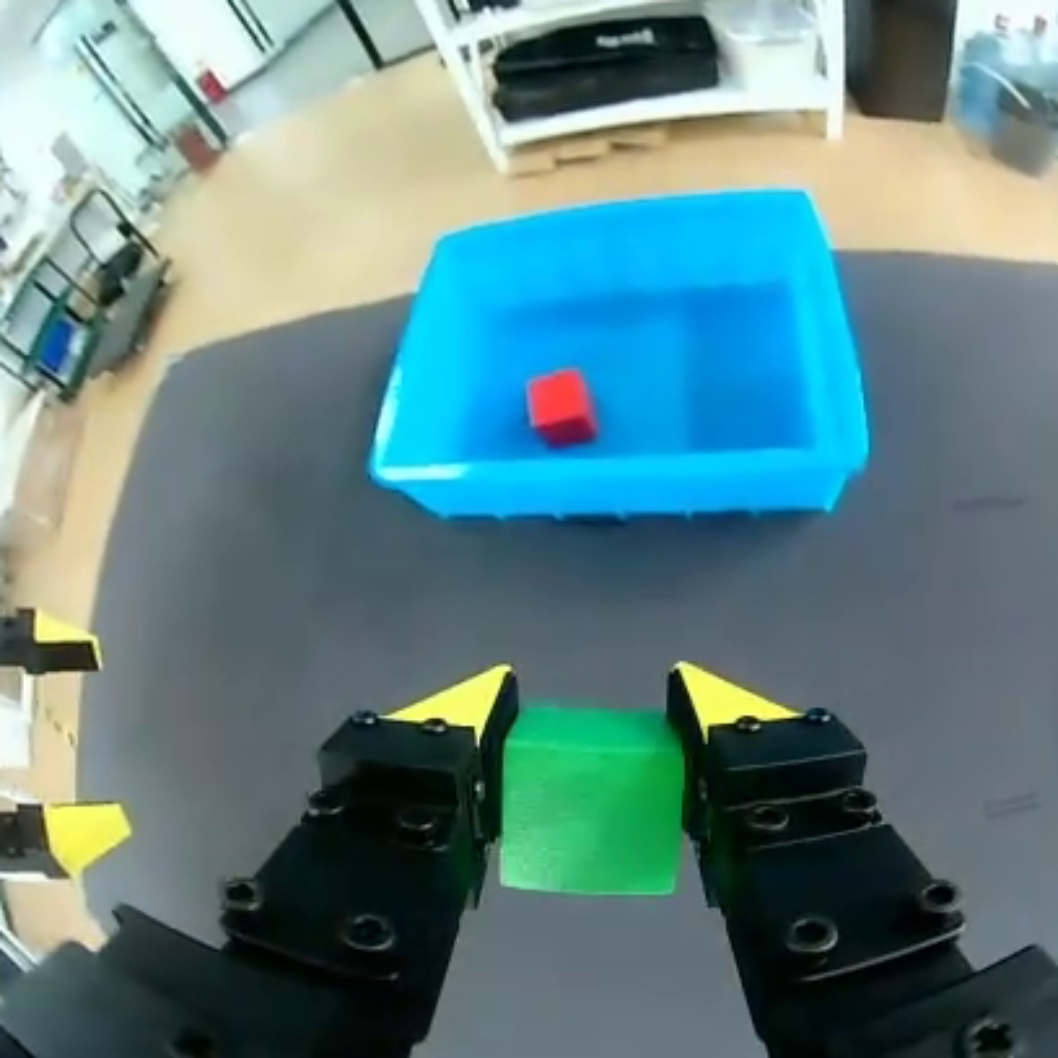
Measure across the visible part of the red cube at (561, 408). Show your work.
Physical span ≈ 3.3 cm
Opposite edges: (531, 416), (591, 401)
Apparent span = √((591 - 531)² + (416 - 401)²) = 62 px
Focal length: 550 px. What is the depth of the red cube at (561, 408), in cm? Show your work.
Distance from the camera = focal length × physical span / apparent span = 550 × 3.3 / 62 = 29.3 cm
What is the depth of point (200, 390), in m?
0.429
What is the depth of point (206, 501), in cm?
36.6
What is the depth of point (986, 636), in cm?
21.9
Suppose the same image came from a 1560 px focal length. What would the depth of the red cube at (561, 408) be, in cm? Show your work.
Distance from the camera = focal length × physical span / apparent span = 1560 × 3.3 / 62 = 83.0 cm
